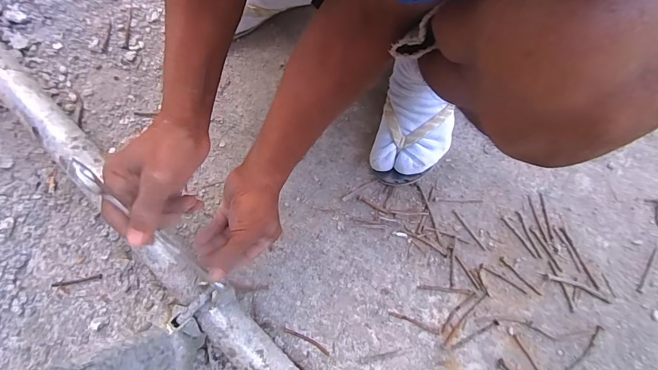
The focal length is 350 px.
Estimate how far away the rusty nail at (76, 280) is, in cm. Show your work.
Opposite edges: (51, 286), (102, 276)
Physical span ≈ 7.7 cm
Span in the image = sqrt((102 - 51)^2 + (286 - 276)^2) = 52 px
Distance = focal length * physical span / span in the image = 350 * 7.7 / 52 = 51.8 cm
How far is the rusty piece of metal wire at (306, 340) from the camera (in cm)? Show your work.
Opposite edges: (283, 327), (329, 354)
Physical span ≈ 7.3 cm
Span in the image = sqrt((329 - 283)^2 + (354 - 327)^2) = 53 px
Distance = focal length * physical span / span in the image = 350 * 7.3 / 53 = 48.2 cm
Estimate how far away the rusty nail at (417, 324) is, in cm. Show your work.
Opposite edges: (388, 311), (438, 333)
Physical span ≈ 7.8 cm
Span in the image = sqrt((438 - 388)^2 + (333 - 311)^2) = 55 px
Distance = focal length * physical span / span in the image = 350 * 7.8 / 55 = 49.6 cm
